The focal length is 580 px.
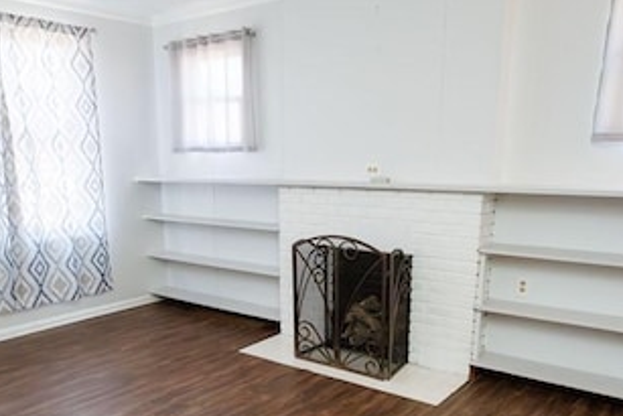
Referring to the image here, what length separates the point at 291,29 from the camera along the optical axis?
4.48 m

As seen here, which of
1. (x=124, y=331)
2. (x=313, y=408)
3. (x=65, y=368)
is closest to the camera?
(x=313, y=408)

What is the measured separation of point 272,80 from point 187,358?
91.3 inches

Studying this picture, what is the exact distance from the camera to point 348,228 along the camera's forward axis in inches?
162

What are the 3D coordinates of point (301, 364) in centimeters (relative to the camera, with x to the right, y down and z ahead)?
(-8, 110, 391)

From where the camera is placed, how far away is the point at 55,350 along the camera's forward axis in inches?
164

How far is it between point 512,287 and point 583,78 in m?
1.28

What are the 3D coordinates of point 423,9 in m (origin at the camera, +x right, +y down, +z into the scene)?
(0.67, -1.20, 3.89)

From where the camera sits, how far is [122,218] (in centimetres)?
533

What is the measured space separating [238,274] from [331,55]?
6.87 ft

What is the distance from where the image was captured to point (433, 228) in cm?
378

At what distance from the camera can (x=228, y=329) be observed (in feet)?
15.5

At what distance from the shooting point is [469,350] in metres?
3.70

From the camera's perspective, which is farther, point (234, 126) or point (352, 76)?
point (234, 126)

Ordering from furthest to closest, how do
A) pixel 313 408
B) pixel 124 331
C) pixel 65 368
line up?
pixel 124 331
pixel 65 368
pixel 313 408

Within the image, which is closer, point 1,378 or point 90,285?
point 1,378

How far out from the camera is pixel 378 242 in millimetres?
3991

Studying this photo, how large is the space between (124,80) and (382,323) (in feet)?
10.8

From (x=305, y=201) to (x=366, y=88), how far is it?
0.89 meters

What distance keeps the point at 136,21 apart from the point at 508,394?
4.42 metres

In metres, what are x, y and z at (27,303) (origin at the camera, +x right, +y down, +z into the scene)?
(-2.34, 0.78, 4.50)

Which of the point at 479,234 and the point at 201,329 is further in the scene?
the point at 201,329

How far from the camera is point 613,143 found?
3.42 m
